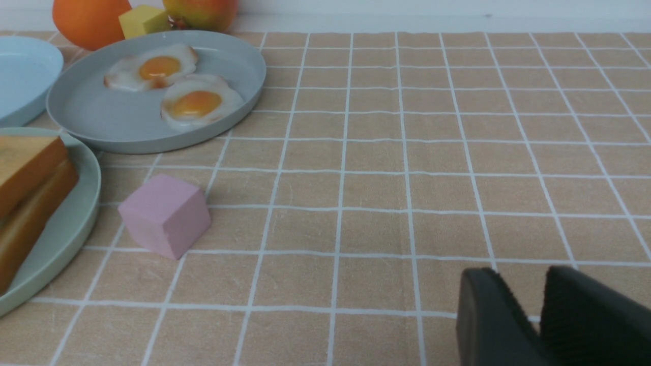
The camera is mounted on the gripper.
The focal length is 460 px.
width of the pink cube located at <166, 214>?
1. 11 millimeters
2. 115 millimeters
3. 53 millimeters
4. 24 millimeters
3.
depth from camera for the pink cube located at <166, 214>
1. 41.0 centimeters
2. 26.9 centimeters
2.
